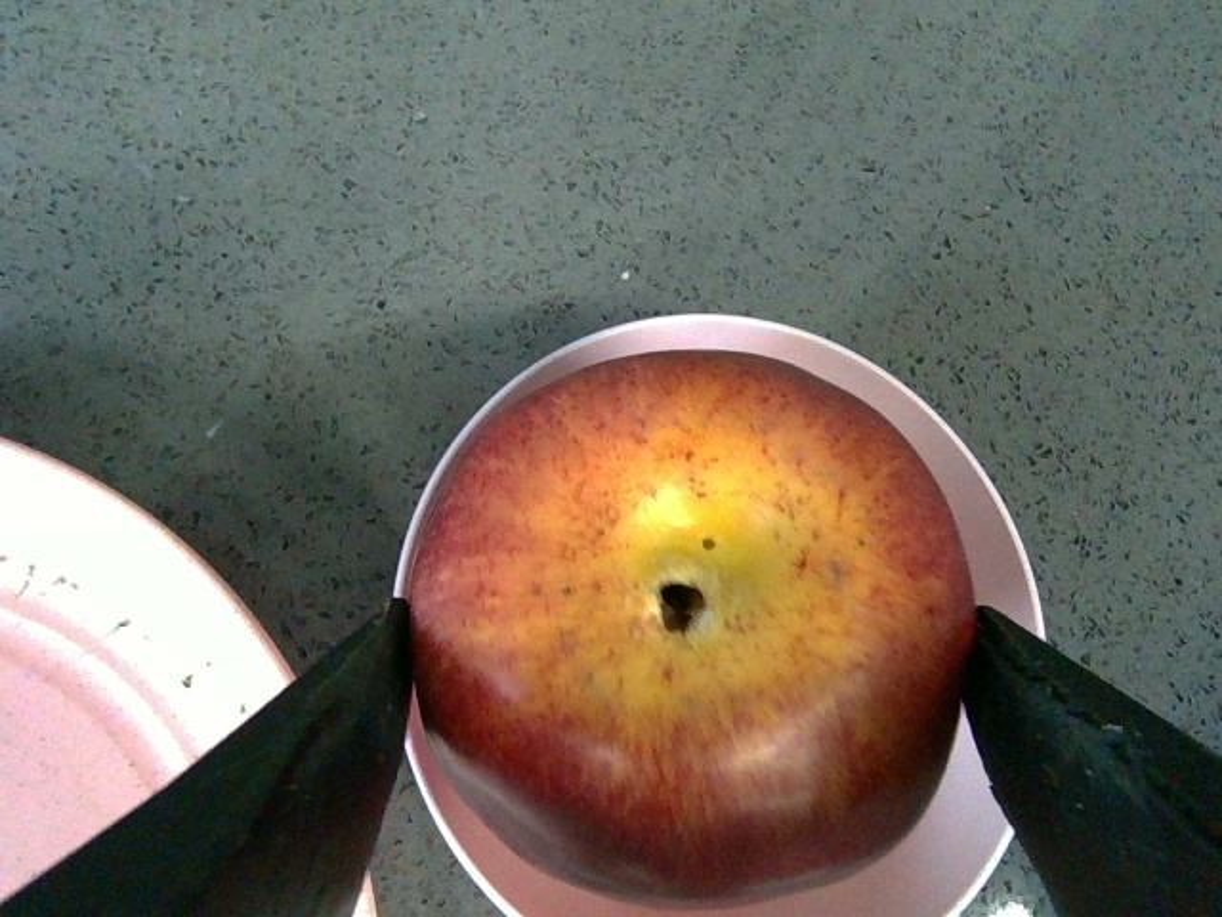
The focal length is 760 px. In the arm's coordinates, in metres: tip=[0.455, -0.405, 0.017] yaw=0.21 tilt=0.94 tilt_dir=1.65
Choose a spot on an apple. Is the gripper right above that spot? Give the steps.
Apple: pixel (690, 587)
Spot straight below the gripper: (676, 629)
Gap right in the image: about -0.004 m
Gap up in the image: about 0.002 m
Image right, in the arm's axes = (cos(yaw), sin(yaw)) = (cos(0.21), sin(0.21)) = (0.978, 0.208)
Image up, in the arm's axes = (-sin(yaw), cos(yaw)) = (-0.208, 0.978)
Move = gap right * image right + gap up * image up = -0.004 * (0.978, 0.208) + 0.002 * (-0.208, 0.978) = (-0.004, 0.001) m
Goal = tip + move = (0.455, -0.405) + (-0.004, 0.001) = (0.451, -0.404) m
Distance to move = sqrt((-0.004)^2 + 0.001^2) = 0.004 m
Lined up (within 0.02 m)? 0.004 < 0.02, so yes
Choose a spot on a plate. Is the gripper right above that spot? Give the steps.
Plate: pixel (138, 660)
Spot straight below the gripper: (676, 629)
Gap right in the image: about -0.091 m
Gap up in the image: about 0.003 m
Image right, in the arm's axes = (cos(yaw), sin(yaw)) = (cos(0.21), sin(0.21)) = (0.978, 0.208)
Image up, in the arm's axes = (-sin(yaw), cos(yaw)) = (-0.208, 0.978)
Move = gap right * image right + gap up * image up = -0.091 * (0.978, 0.208) + 0.003 * (-0.208, 0.978) = (-0.090, -0.016) m
Goal = tip + move = (0.455, -0.405) + (-0.090, -0.016) = (0.365, -0.421) m
Distance to move = sqrt((-0.090)^2 + (-0.016)^2) = 0.091 m
Lined up (within 0.02 m)? 0.091 >= 0.02, so no
